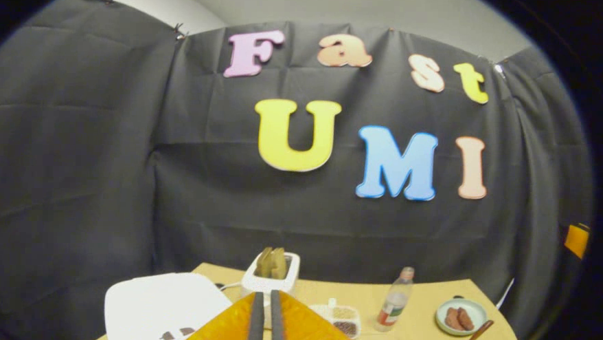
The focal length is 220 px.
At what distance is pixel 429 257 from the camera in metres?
0.834

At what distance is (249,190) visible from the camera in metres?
0.914

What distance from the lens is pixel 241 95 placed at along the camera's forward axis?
36.73 inches

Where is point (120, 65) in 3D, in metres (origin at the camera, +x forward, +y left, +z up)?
(0.660, 0.801, 0.615)

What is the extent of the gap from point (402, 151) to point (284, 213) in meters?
0.598

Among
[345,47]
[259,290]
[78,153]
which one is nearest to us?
[259,290]

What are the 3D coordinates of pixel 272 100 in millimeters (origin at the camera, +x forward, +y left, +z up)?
(916, 114, 347)

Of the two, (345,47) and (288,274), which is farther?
(345,47)

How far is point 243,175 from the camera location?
0.914 m

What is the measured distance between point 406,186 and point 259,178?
2.101 feet

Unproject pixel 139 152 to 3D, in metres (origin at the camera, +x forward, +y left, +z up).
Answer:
(0.827, 0.749, 0.121)

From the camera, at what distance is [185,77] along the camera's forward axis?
0.950m

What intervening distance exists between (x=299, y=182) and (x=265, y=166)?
0.537ft

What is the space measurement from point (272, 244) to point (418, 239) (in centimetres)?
67.1

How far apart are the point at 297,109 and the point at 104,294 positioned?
1.310m

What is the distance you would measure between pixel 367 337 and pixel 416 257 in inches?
21.43

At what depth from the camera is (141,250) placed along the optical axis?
2.601 feet

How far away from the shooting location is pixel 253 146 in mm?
913

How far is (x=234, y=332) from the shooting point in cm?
7.1

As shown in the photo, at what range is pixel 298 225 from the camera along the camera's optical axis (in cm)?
90.8

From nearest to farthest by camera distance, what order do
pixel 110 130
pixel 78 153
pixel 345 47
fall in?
pixel 78 153, pixel 110 130, pixel 345 47

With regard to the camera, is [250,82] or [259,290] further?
[250,82]

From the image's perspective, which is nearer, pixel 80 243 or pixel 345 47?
pixel 80 243
